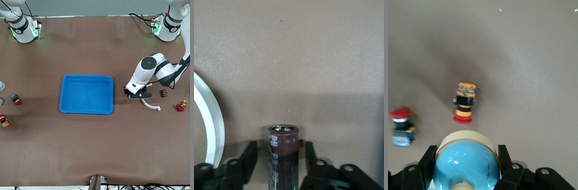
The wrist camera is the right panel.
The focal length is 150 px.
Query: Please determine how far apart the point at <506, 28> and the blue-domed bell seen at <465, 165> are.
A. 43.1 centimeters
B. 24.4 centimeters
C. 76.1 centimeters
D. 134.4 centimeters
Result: B
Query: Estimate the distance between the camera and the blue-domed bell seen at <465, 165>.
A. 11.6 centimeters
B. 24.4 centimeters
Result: A
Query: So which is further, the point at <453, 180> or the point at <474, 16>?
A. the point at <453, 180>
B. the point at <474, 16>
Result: B
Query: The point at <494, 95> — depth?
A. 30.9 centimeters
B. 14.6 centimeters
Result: A
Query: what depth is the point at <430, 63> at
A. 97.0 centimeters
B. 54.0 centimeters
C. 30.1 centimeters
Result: C
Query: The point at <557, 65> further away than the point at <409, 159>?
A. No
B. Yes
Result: A
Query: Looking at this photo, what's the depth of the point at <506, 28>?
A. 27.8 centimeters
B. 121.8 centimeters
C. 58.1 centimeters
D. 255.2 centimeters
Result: A
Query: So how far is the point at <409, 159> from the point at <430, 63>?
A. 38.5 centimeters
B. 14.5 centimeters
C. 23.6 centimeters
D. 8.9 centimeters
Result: C
